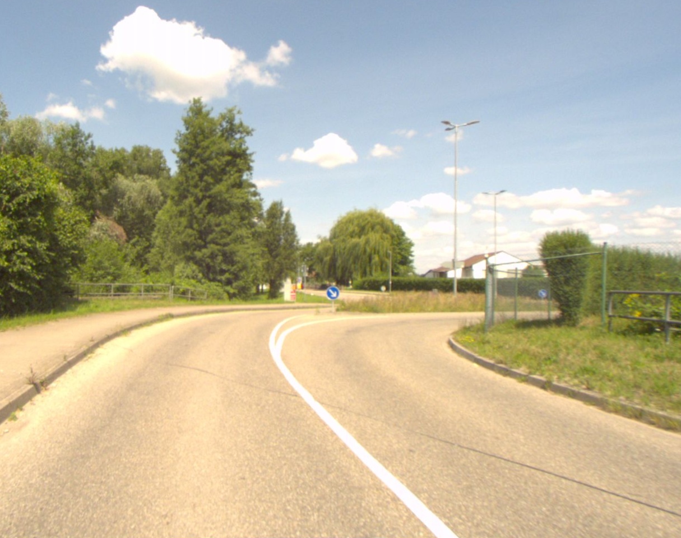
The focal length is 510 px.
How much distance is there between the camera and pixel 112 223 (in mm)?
47409

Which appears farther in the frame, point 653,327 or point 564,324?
point 564,324

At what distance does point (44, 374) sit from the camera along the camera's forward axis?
23.8 ft

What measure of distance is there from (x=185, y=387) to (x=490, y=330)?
10.7 metres

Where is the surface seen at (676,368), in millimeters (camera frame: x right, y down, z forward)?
(4800, 1524, 9253)

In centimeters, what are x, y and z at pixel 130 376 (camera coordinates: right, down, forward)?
(-369, 188, 825)

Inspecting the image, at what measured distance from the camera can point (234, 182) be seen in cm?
3839

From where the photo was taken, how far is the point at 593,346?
11657 millimetres

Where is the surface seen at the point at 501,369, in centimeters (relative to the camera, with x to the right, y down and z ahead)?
(253, 173, 966)

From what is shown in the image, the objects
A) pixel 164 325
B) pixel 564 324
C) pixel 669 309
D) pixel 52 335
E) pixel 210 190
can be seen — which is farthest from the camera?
pixel 210 190

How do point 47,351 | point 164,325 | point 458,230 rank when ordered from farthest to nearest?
point 458,230
point 164,325
point 47,351

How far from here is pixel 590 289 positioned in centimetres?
1734

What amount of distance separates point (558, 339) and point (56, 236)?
17252 millimetres

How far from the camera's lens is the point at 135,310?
21.9 metres

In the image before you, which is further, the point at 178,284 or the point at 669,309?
the point at 178,284

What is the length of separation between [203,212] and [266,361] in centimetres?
2879

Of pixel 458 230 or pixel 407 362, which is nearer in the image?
pixel 407 362

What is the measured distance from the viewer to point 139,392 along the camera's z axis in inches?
277

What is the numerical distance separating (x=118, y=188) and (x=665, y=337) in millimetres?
50117

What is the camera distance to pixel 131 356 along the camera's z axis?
1028cm

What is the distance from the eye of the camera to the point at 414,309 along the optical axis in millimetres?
26103

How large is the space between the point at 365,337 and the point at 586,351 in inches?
234

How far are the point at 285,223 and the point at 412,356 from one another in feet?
137
